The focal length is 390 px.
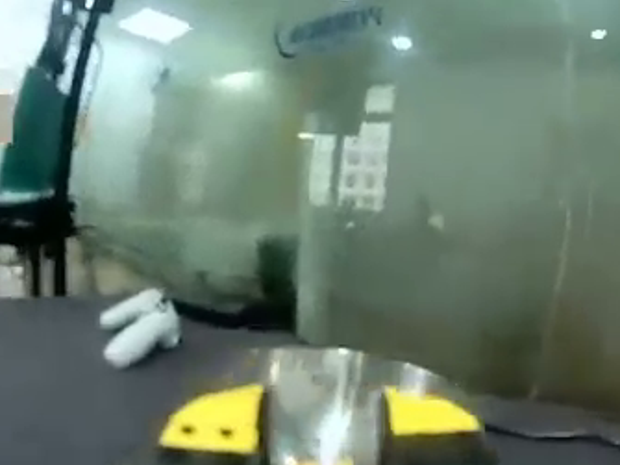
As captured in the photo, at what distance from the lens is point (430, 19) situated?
48.6 cm

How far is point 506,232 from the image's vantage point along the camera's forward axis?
436mm

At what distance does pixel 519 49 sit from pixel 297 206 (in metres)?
0.44

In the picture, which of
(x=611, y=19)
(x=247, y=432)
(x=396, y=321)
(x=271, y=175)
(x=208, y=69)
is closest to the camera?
(x=247, y=432)

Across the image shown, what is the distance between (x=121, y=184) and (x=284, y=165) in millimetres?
821

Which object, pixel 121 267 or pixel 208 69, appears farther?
pixel 121 267

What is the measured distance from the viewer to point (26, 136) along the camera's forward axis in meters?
0.61

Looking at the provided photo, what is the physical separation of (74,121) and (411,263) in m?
0.78

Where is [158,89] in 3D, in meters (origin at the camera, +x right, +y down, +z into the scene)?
(-0.456, -0.418, 1.039)

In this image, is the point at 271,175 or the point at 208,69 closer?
the point at 271,175

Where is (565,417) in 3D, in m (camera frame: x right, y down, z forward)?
(0.293, 0.222, 0.344)

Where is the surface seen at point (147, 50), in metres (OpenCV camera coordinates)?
(-0.550, -0.596, 1.113)

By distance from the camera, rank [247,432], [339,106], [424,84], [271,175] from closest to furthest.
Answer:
[247,432]
[424,84]
[339,106]
[271,175]

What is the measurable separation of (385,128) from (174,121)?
640 millimetres

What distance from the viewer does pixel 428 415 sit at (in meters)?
0.09

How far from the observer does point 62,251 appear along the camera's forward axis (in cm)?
76.1

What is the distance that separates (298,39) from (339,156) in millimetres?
250

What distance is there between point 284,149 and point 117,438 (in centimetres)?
54.4

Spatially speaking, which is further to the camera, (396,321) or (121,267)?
(121,267)

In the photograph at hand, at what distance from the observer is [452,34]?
1.527 feet

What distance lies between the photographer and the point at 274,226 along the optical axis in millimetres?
715

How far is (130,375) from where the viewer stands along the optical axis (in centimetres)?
40.7

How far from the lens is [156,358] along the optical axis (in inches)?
18.49
